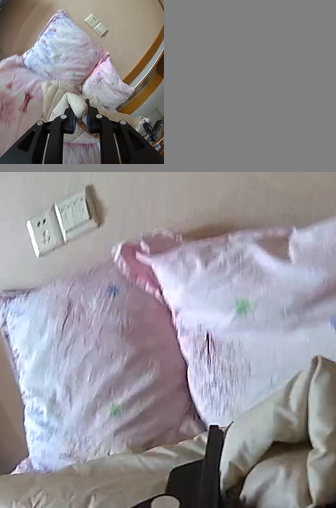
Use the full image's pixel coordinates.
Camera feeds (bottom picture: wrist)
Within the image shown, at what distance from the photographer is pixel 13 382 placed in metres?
0.872

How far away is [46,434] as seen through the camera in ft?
2.183

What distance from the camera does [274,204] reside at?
0.527 metres

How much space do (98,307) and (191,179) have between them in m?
0.268

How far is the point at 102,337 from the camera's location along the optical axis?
599 millimetres

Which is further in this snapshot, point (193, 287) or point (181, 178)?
point (181, 178)

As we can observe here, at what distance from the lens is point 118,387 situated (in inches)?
23.37

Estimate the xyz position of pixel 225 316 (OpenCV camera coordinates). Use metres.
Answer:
(0.074, -0.030, 0.454)

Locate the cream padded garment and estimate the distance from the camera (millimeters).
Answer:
(331,435), 77 millimeters

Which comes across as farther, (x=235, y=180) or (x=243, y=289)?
(x=235, y=180)

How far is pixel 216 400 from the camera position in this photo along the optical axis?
1.720 ft

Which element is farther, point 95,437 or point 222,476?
point 95,437

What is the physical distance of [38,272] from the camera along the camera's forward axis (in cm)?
73.1

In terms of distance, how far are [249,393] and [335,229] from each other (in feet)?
0.823

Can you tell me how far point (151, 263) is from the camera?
0.509 metres

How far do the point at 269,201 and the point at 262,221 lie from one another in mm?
37

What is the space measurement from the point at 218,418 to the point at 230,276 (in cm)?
22.4

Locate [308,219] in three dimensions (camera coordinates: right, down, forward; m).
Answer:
(0.220, -0.198, 0.515)
